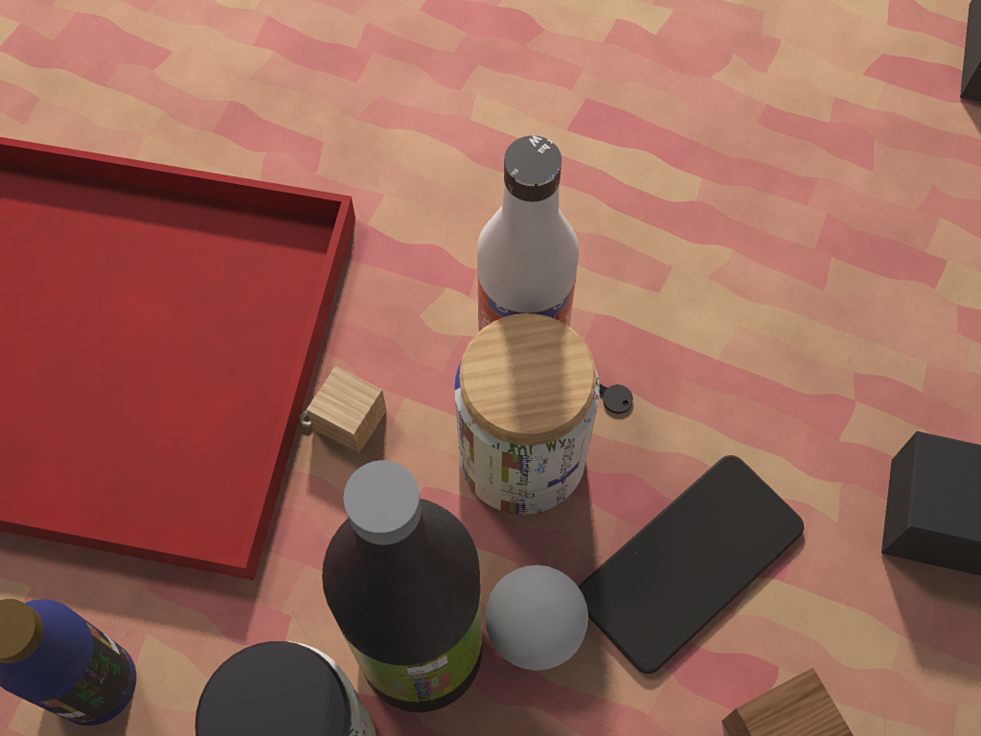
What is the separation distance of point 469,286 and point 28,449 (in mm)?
317

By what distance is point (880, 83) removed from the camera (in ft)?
3.071

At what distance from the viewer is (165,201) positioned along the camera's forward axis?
2.918ft

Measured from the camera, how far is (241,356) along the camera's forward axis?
838 mm

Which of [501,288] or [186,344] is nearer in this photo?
[501,288]

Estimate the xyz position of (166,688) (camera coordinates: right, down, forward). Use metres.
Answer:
(-0.199, 0.196, 0.749)

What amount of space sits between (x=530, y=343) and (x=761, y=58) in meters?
0.385

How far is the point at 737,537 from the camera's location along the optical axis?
0.780m

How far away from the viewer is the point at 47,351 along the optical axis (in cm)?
84.0

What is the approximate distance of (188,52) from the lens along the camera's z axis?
94.9 cm

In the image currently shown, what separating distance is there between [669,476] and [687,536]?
0.044 meters

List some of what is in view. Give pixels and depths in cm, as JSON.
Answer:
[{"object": "phone", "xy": [689, 563], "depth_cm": 77.3}]

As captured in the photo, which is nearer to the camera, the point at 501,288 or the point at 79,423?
the point at 501,288

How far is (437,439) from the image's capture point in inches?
32.15

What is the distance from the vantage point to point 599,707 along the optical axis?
0.745 metres

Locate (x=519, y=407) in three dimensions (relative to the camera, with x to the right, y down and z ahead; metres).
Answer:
(0.016, 0.022, 0.679)

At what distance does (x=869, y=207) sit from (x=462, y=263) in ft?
0.983

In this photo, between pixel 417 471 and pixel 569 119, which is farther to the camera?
pixel 569 119
